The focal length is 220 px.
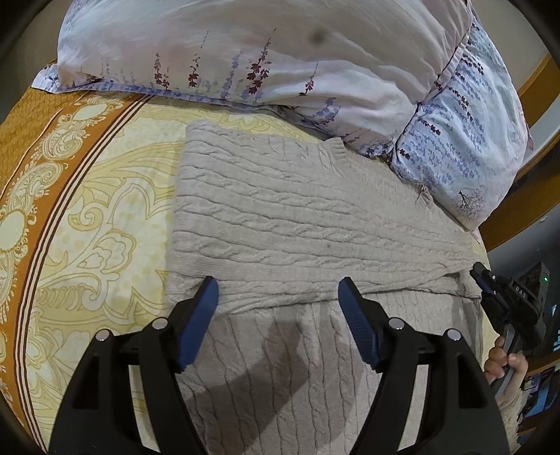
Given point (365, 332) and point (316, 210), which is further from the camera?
point (316, 210)

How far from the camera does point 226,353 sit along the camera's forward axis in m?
0.101

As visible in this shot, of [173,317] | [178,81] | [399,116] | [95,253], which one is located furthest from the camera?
[399,116]

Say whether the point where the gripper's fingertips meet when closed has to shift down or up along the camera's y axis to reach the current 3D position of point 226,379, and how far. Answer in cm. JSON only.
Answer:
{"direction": "down", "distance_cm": 4.8}

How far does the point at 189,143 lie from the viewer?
0.139m

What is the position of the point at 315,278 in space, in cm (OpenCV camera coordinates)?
(2.6, 3.6, 14.9)

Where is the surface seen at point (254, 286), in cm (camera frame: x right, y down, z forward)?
(-1.5, 3.5, 12.8)

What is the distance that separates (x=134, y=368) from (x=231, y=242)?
3.94 inches

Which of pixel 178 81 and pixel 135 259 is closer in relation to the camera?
pixel 135 259

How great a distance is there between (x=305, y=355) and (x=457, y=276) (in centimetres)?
31.0

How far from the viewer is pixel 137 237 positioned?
115 millimetres

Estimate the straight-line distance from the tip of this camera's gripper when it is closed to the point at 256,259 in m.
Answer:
0.021

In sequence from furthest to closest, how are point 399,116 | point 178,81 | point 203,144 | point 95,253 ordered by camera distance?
1. point 399,116
2. point 178,81
3. point 203,144
4. point 95,253

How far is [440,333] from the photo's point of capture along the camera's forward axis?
0.600ft

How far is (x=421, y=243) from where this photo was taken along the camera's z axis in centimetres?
24.1

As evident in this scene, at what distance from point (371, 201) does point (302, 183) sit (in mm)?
95

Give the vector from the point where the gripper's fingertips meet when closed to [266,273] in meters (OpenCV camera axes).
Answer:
(-0.008, -0.006, 0.004)

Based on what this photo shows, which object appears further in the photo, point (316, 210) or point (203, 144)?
point (316, 210)

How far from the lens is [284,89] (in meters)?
0.188

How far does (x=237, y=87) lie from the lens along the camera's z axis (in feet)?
0.590

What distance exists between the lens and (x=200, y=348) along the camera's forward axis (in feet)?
0.316

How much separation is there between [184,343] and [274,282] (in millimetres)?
76

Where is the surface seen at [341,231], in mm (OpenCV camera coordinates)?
(54, 3, 183)

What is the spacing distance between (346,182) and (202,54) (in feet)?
0.645

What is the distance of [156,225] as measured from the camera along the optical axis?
125mm

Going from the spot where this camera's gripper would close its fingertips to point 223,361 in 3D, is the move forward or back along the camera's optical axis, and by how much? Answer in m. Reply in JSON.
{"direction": "back", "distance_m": 0.032}

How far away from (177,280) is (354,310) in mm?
93
